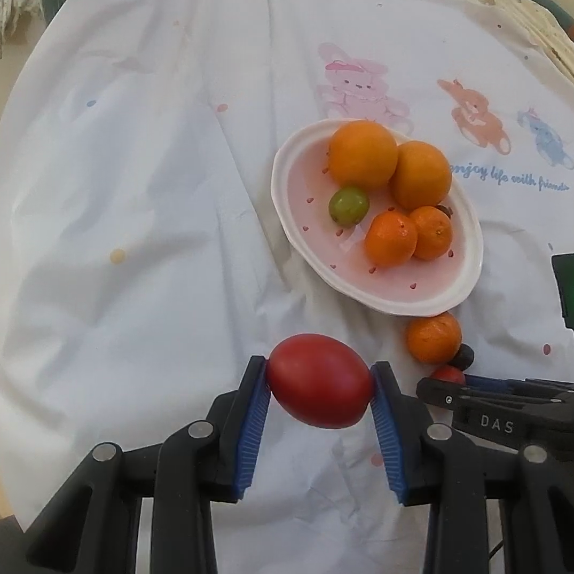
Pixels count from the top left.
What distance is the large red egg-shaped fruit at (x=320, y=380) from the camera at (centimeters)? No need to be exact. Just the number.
10
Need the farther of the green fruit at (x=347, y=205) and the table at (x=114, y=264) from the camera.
green fruit
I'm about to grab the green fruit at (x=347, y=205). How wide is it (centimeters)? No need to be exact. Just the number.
3
